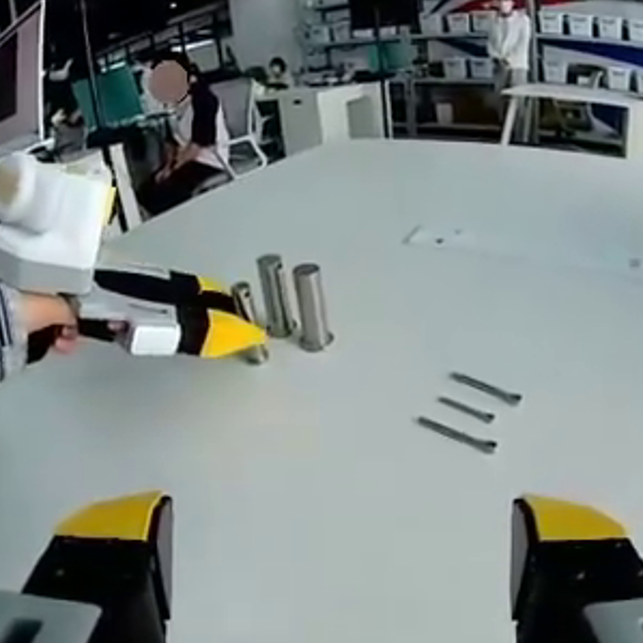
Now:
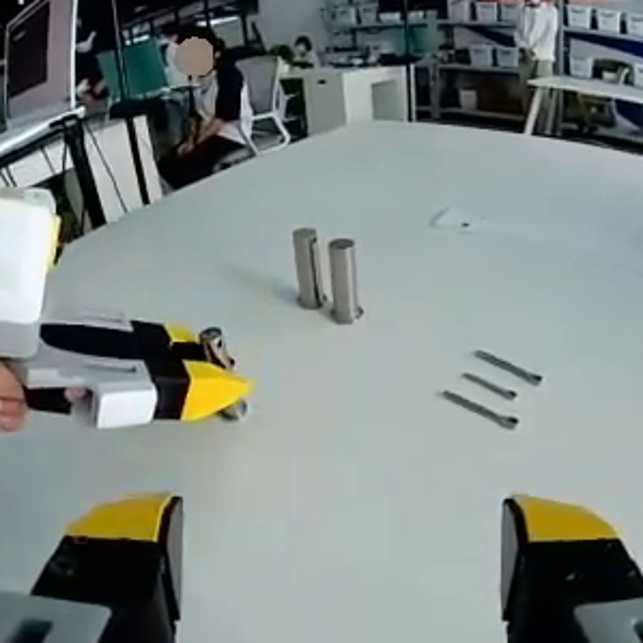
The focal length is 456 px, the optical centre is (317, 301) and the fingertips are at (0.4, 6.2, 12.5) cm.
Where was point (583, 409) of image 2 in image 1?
[565, 426]
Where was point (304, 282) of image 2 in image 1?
[271, 310]
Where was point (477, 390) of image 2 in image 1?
[454, 414]
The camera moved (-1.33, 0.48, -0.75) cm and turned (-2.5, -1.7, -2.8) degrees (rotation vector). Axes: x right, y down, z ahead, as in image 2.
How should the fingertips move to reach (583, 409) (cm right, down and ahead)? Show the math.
Same point in image 1: (565, 426)
Lens distortion: too large to triangulate
Estimated depth ≈ 24.9 cm
Right of the camera ≈ 16.9 cm
Down from the camera ≈ 6.9 cm
Offset = (right, down, depth) - fingertips = (16.9, 6.9, 24.9) - (0.4, 6.2, 12.5) = (16.5, 0.7, 12.4) cm
If I closed now, would that point be between the fingertips? no
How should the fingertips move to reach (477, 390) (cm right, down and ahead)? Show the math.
Same point in image 1: (454, 414)
Lens distortion: too large to triangulate
Estimated depth ≈ 27.8 cm
Right of the camera ≈ 10.3 cm
Down from the camera ≈ 5.7 cm
Offset = (right, down, depth) - fingertips = (10.3, 5.7, 27.8) - (0.4, 6.2, 12.5) = (9.9, -0.5, 15.3) cm
If I closed now, would that point be between the fingertips? no
